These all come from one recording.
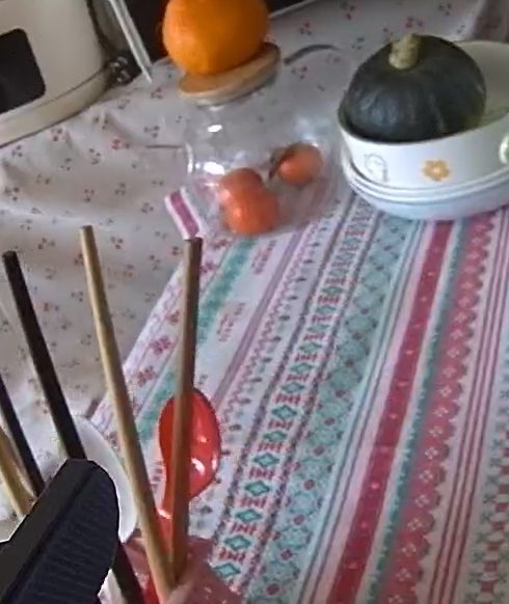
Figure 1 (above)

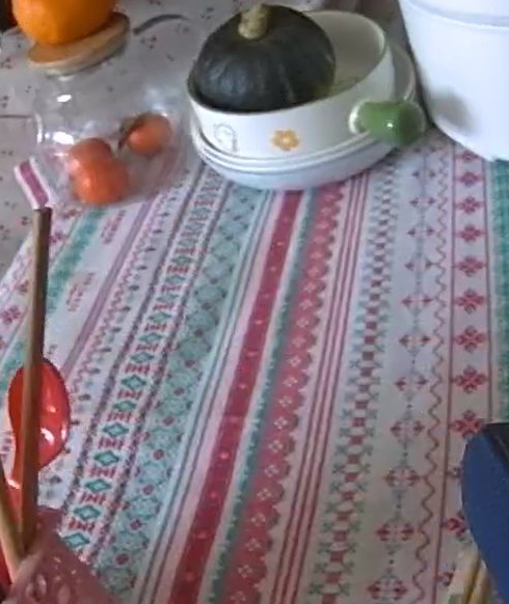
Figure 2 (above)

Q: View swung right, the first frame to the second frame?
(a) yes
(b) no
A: (a) yes
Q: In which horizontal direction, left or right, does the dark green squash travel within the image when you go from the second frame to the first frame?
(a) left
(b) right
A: (b) right
